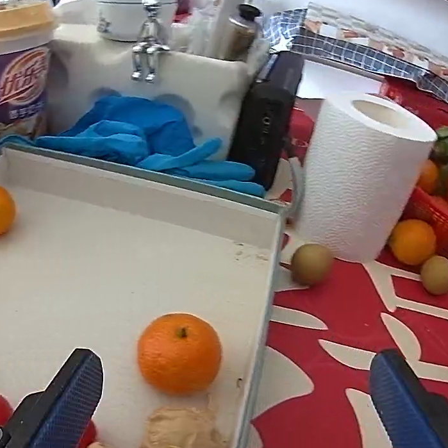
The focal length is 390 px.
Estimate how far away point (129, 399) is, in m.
0.164
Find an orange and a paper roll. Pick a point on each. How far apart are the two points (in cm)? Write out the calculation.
Orange: pixel (178, 348), depth ≈ 15.5 cm
Paper roll: pixel (370, 149), depth ≈ 21.5 cm
Offset in the image plane ≈ 14.2 cm
Depth offset = 21.5 - 15.5 = 6.0 cm
Straight-line distance = sqrt(offset in the image plane^2 + depth offset^2) = sqrt(14.2^2 + 6.0^2) = 15.4 cm
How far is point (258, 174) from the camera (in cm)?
29.8
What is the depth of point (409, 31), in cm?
148.7
